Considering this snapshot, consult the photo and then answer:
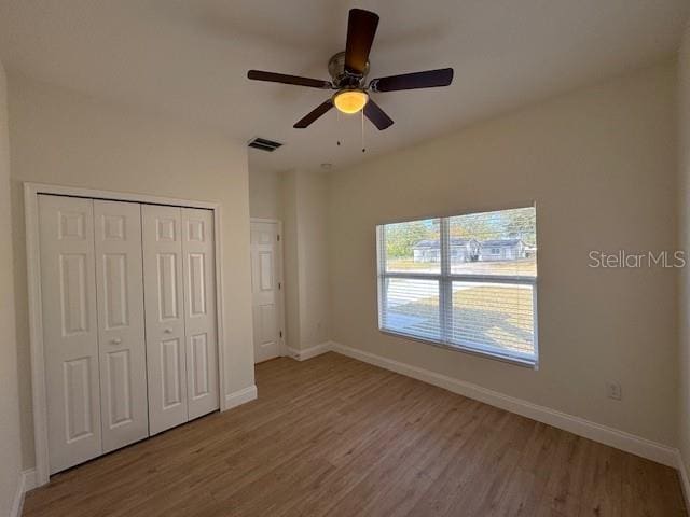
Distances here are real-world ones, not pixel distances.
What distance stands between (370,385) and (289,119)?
291 cm

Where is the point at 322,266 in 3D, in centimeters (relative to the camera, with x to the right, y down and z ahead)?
(-34, 13, 438)

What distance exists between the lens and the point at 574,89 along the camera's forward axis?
87.1 inches

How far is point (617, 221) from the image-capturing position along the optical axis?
209 cm

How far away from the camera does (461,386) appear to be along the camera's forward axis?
2941 millimetres

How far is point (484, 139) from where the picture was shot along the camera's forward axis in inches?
107

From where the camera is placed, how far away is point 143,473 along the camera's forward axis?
1.99m

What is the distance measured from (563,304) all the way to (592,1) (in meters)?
1.99

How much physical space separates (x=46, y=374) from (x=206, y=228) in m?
1.51

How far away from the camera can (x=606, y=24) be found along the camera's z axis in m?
1.56

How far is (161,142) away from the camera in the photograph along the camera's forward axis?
2443mm

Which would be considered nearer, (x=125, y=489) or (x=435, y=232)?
(x=125, y=489)

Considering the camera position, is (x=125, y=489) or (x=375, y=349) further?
(x=375, y=349)

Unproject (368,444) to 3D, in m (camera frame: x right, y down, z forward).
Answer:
(0.18, 1.47, 2.23)

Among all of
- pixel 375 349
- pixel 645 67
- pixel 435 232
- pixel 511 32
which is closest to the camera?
pixel 511 32

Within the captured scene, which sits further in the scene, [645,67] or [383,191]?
[383,191]

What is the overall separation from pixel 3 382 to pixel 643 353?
4071mm

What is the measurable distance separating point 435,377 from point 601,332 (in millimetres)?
1583

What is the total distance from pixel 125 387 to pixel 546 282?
3565 millimetres

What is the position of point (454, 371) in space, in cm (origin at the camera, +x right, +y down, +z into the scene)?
(117, 120, 301)

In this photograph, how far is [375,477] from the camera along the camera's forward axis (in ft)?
6.23

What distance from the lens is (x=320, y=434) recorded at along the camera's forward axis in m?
2.37

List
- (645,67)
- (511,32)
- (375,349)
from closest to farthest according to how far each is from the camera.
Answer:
(511,32)
(645,67)
(375,349)
